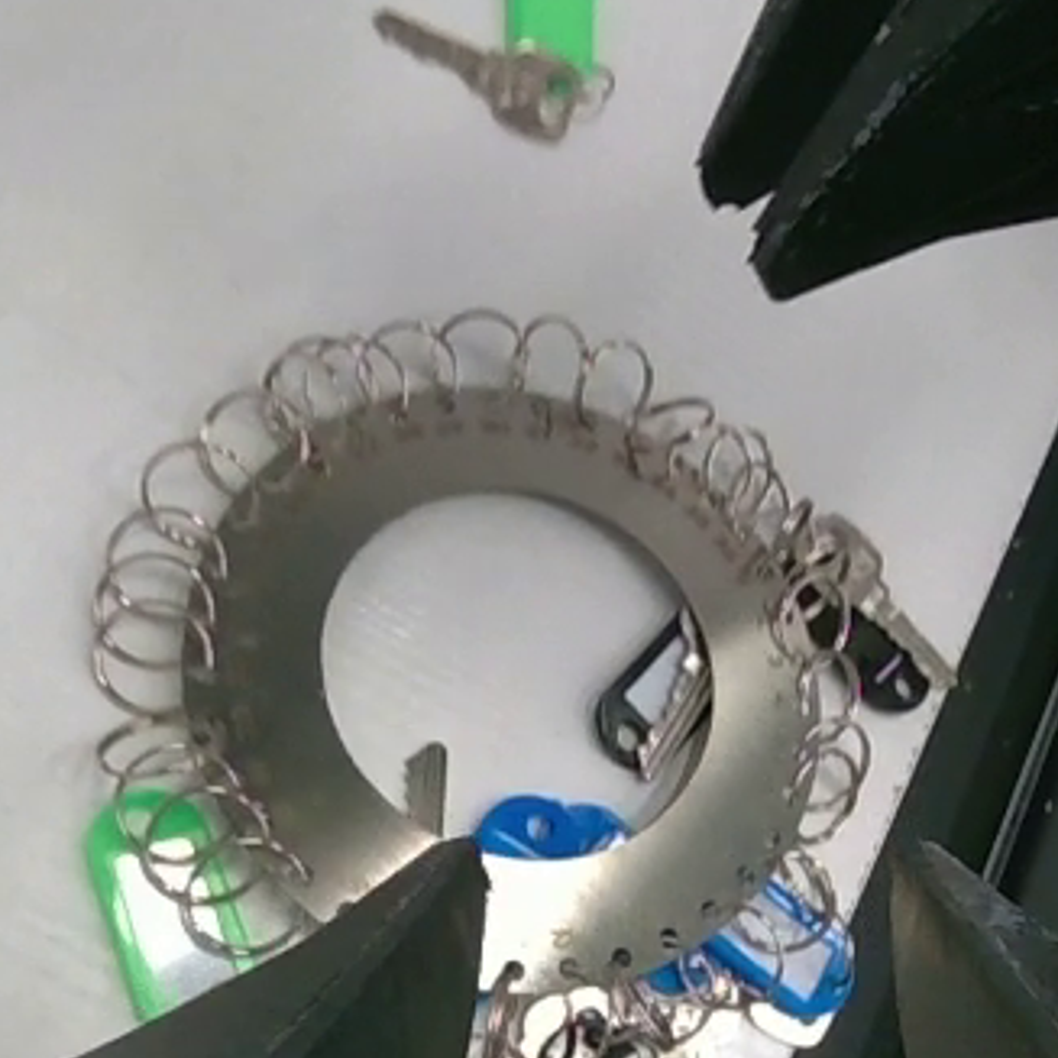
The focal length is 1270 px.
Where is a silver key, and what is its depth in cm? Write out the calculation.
Position in the image: (529, 85)
Opposite edges: (405, 51), (574, 107)
Size in the image = sqrt((574 - 405)^2 + (107 - 51)^2) = 178 px
True size: about 4.3 cm
Distance = focal length * true size / size in the image = 1270 * 4.3 / 178 = 30.7 cm
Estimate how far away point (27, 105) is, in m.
0.27
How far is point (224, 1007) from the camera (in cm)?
9.4
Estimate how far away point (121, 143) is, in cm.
27.6
